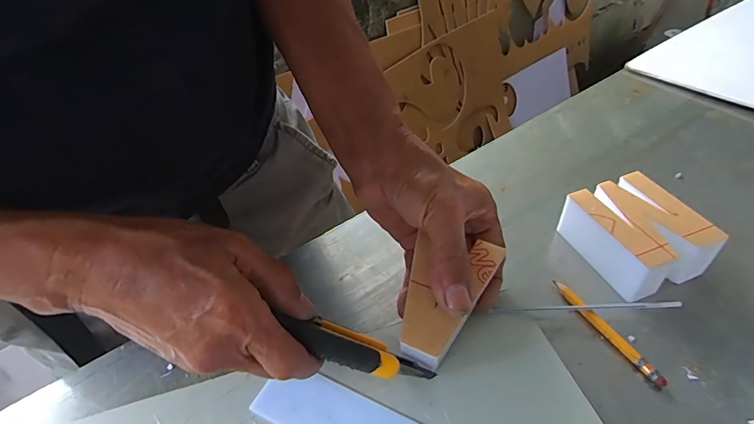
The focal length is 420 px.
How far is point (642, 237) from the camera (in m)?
0.307
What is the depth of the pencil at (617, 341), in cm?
29.3
